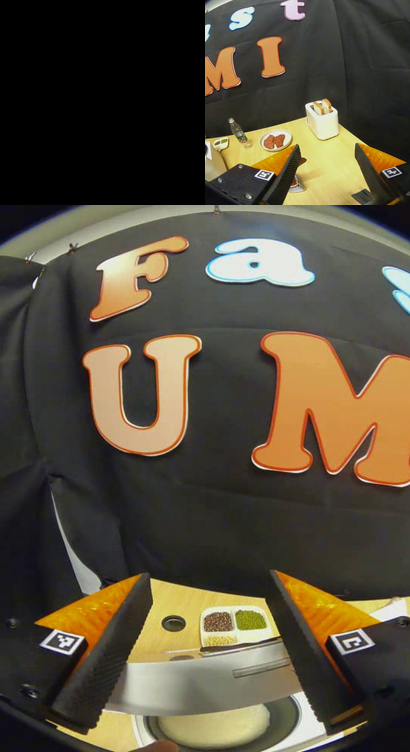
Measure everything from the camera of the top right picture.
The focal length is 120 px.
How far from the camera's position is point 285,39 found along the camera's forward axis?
622mm

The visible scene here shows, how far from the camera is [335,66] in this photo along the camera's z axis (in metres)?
0.79

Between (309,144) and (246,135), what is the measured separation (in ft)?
1.54

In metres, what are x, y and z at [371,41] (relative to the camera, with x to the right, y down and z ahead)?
(0.384, -0.435, 0.512)

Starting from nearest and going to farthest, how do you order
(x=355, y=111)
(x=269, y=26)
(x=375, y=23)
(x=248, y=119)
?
(x=375, y=23), (x=269, y=26), (x=248, y=119), (x=355, y=111)

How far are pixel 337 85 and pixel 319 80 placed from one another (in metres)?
0.16

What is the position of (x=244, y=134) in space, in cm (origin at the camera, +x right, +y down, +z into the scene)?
(-35.8, 20.3, 53.1)

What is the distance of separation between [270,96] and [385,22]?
92.0 centimetres

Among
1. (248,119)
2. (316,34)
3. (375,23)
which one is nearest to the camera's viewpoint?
(375,23)

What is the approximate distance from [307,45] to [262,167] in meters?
0.79

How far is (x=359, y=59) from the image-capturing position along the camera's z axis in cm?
64.9

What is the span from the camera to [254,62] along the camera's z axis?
24.45 inches

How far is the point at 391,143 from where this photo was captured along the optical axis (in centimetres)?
56.6

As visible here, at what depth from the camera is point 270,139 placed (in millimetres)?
592

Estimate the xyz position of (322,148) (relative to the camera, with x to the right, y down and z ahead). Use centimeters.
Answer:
(6.1, 24.2, 46.8)

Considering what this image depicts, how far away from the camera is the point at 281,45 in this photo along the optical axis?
63.2 centimetres

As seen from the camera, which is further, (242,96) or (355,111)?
(355,111)

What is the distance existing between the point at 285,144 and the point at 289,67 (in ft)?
1.74

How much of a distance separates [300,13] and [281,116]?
0.88 m

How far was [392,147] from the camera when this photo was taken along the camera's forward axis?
1.846 feet

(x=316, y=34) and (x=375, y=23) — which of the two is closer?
(x=375, y=23)

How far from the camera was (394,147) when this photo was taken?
1.807ft

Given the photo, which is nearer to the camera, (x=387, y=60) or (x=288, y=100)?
(x=387, y=60)
